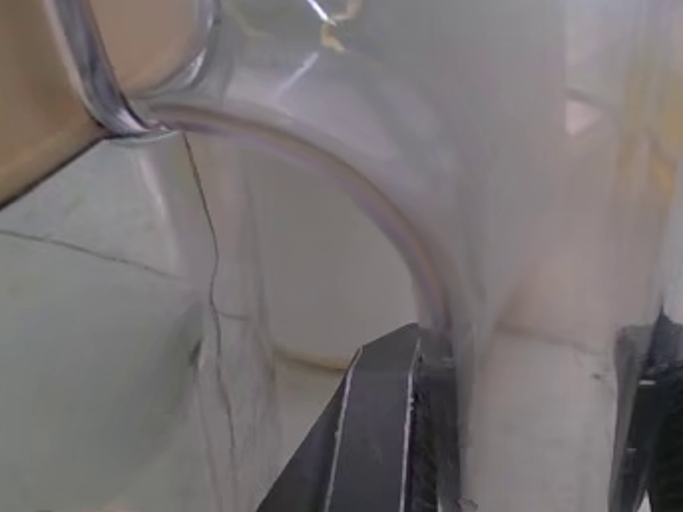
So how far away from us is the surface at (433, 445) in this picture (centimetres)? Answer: 8
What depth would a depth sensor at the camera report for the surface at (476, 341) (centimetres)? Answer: 8
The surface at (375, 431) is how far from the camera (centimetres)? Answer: 7
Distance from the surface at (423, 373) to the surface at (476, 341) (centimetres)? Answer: 1
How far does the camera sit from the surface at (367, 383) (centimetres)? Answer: 8
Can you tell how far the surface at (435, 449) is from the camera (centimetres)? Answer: 8
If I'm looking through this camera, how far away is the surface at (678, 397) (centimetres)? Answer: 7
